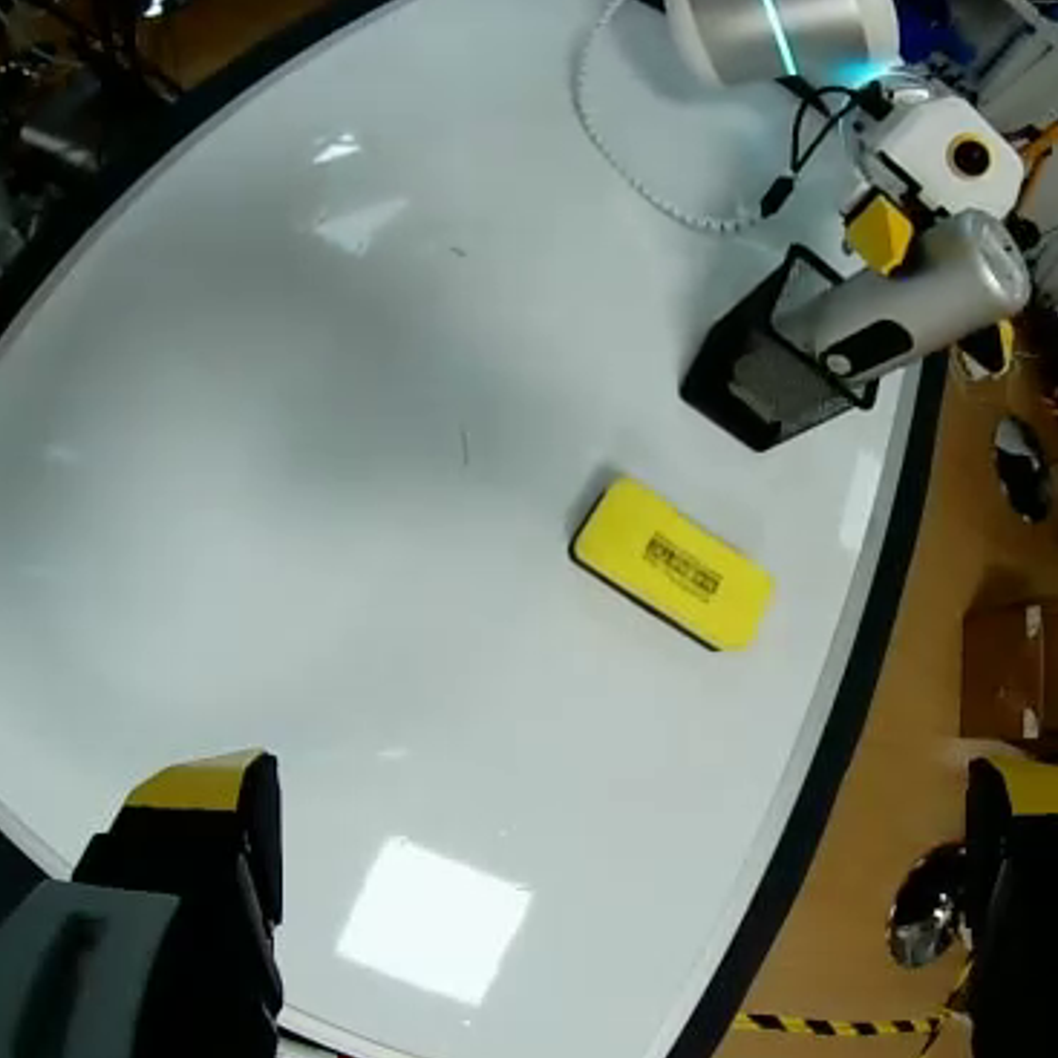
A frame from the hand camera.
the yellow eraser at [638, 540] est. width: 52 mm
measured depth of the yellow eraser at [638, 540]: 317 mm
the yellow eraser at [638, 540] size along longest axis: 111 mm
